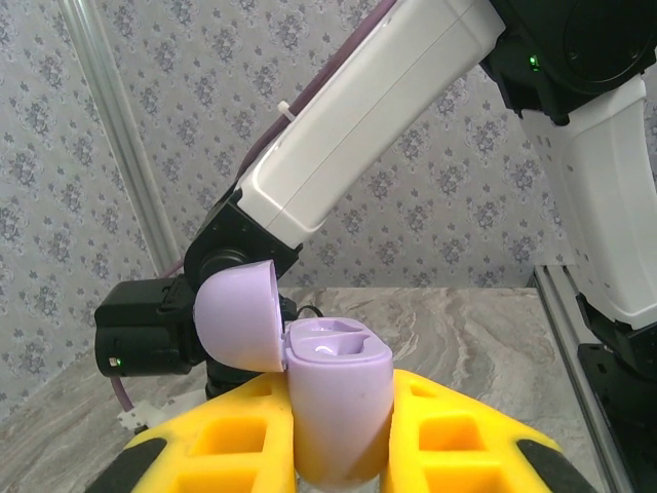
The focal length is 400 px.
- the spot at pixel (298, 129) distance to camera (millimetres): 242
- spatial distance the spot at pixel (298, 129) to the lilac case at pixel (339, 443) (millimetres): 202
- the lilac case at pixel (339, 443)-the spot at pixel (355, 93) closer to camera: lilac case at pixel (339, 443)
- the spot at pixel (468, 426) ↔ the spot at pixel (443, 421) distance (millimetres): 4
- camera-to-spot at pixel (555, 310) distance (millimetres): 569
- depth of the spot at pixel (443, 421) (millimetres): 69
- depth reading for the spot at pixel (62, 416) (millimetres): 525
